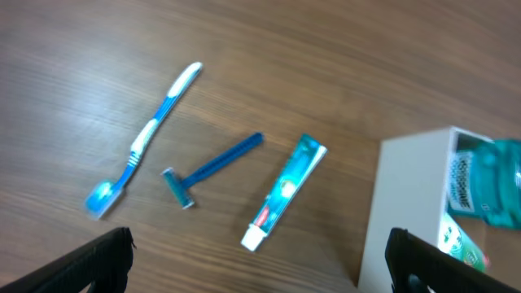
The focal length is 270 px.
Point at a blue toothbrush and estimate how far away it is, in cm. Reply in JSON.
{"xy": [107, 191], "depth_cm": 25.5}
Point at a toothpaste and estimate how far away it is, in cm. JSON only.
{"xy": [310, 150], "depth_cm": 30.9}
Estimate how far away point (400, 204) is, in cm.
27.9
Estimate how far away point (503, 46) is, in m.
0.410
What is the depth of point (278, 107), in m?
0.316
